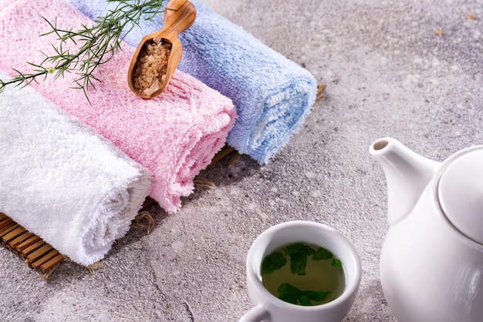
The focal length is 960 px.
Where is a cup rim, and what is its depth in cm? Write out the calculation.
Pixel: (288, 305)
Endpoints: (246, 260), (360, 274)
Apparent size = √((360 - 246)² + (274 - 260)²) = 115 px
True size ≈ 7.5 cm
Distance from the camera = focal length · true size / apparent size = 960 · 7.5 / 115 = 62.6 cm
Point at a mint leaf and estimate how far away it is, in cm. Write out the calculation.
Pixel: (300, 295)
Endpoints: (277, 290), (325, 298)
Apparent size = √((325 - 277)² + (298 - 290)²) = 49 px
True size ≈ 3.2 cm
Distance from the camera = focal length · true size / apparent size = 960 · 3.2 / 49 = 62.7 cm
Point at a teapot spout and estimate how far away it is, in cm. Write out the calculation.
Pixel: (402, 175)
Endpoints: (394, 139), (409, 211)
Apparent size = √((409 - 394)² + (211 - 139)²) = 74 px
True size ≈ 4.8 cm
Distance from the camera = focal length · true size / apparent size = 960 · 4.8 / 74 = 62.3 cm
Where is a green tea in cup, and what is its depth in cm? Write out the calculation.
Pixel: (303, 274)
Endpoints: (261, 267), (345, 281)
Apparent size = √((345 - 261)² + (281 - 267)²) = 85 px
True size ≈ 5.7 cm
Distance from the camera = focal length · true size / apparent size = 960 · 5.7 / 85 = 64.4 cm
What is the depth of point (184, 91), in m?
0.762
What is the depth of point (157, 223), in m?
0.771
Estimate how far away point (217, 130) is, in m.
0.755
